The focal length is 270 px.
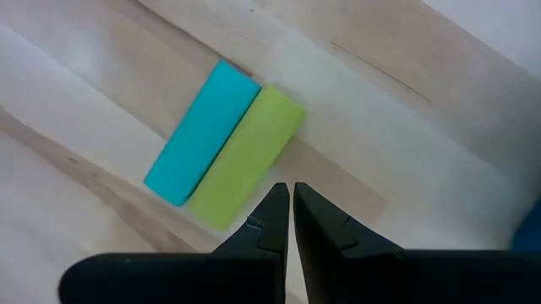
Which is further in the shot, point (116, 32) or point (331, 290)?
point (116, 32)

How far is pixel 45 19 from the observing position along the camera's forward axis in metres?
0.157

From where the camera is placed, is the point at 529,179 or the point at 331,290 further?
the point at 529,179

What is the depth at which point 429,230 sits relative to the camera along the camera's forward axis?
144 millimetres

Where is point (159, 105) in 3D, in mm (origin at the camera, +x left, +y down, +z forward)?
(62, -25, 154)

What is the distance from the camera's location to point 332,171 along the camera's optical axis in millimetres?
147

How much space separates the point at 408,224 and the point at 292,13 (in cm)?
12.6

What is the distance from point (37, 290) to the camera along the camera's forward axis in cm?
17.7

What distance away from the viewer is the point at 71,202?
16.8 centimetres

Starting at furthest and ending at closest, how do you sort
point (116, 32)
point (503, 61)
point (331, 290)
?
point (116, 32) → point (503, 61) → point (331, 290)

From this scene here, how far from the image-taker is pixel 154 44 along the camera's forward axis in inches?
5.94

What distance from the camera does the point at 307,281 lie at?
3.42 inches

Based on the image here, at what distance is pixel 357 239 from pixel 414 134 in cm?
9.7

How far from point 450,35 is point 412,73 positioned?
0.081 ft

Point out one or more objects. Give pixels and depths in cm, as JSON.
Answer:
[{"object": "blue block", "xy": [201, 133], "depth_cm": 13.8}]

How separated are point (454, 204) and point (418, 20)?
3.73 inches

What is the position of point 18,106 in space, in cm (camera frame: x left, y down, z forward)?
(15.2, -2.6, 16.5)

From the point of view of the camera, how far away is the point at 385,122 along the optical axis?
0.462ft
